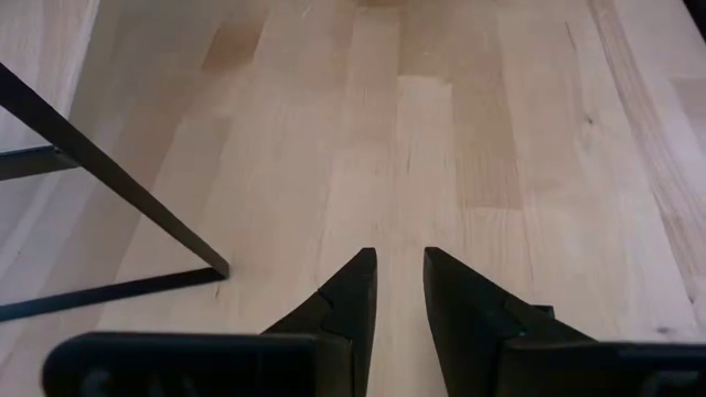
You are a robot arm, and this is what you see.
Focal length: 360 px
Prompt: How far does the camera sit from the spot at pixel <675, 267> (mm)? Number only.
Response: 233

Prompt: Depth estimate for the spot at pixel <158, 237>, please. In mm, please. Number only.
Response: 258

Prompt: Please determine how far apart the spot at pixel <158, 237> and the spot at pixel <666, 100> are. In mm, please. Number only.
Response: 422

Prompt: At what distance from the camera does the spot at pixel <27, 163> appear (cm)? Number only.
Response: 11.5

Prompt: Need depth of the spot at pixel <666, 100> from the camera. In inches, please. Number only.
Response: 11.7

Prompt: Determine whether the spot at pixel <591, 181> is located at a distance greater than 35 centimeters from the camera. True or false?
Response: false

